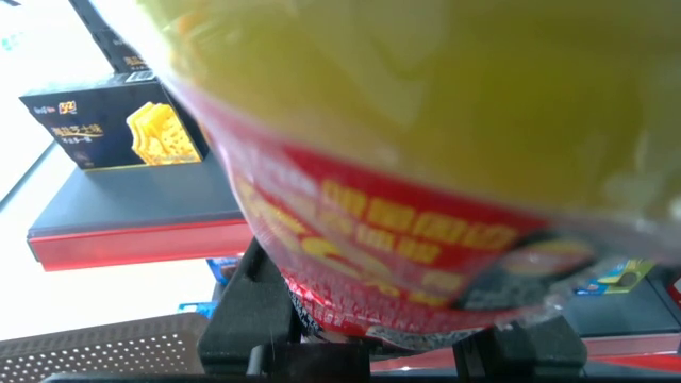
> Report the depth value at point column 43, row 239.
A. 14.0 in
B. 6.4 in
A. 14.0 in
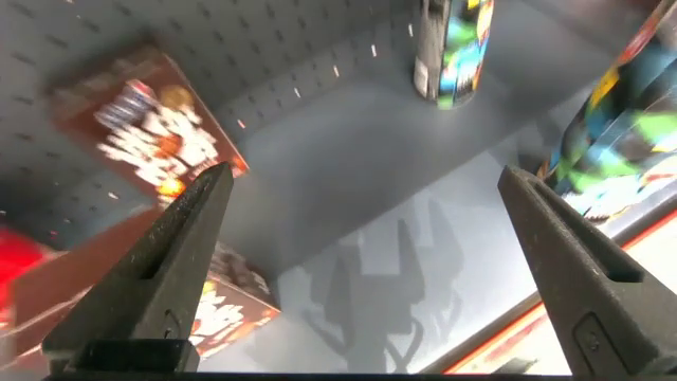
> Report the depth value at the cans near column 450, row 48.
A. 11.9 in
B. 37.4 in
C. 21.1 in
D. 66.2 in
A. 11.9 in
